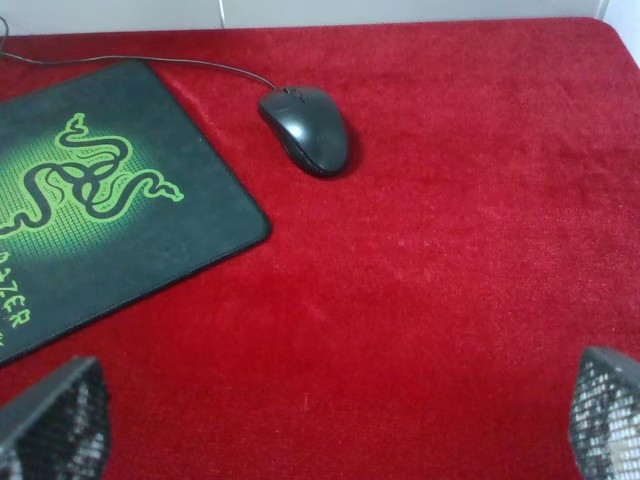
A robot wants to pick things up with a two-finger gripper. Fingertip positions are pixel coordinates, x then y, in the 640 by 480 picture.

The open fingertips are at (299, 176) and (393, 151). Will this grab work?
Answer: No

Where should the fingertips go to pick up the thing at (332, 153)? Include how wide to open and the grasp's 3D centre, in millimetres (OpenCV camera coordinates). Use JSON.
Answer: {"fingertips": [[268, 148], [347, 118]], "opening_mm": 79, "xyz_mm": [-11, -94, 530]}

